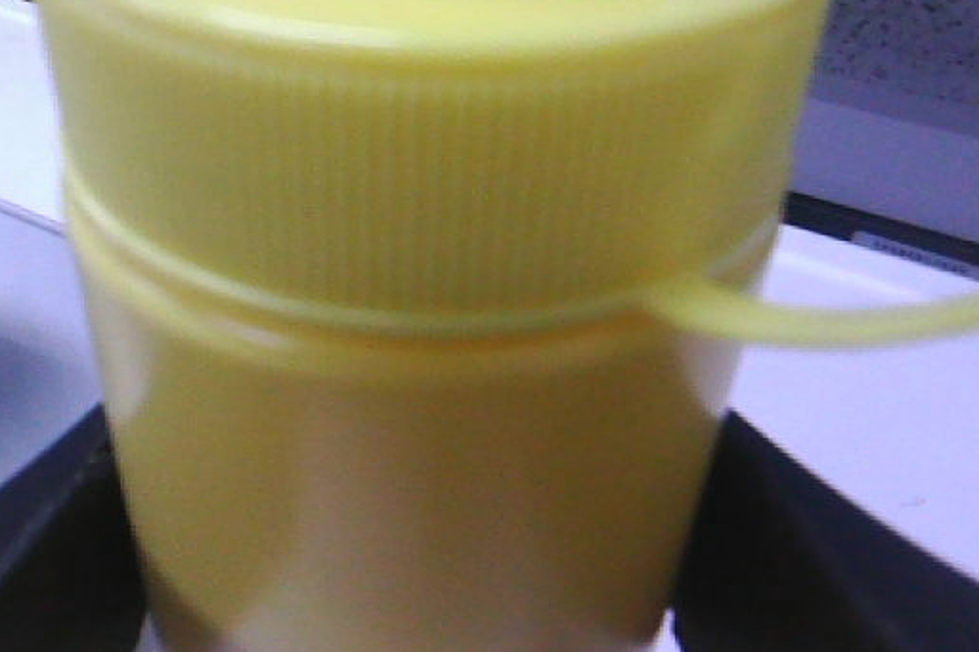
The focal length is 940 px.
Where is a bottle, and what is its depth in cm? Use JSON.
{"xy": [435, 44], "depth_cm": 5.2}
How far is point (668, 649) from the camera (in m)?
0.065
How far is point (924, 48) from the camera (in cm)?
27.0
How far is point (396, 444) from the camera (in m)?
0.063
